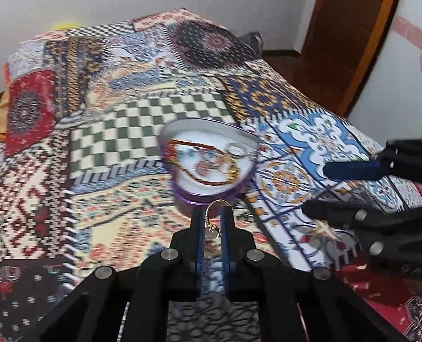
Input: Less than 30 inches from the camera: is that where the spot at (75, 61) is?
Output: Yes.
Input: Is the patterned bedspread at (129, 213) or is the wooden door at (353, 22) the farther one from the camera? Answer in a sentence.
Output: Of the patterned bedspread at (129, 213) and the wooden door at (353, 22), the camera is farther from the wooden door.
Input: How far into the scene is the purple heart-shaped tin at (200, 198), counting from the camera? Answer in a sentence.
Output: The purple heart-shaped tin at (200, 198) lies at roughly 6.4 inches from the camera.
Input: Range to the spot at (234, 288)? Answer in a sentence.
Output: The image puts the spot at (234, 288) at a depth of 2.7 inches.
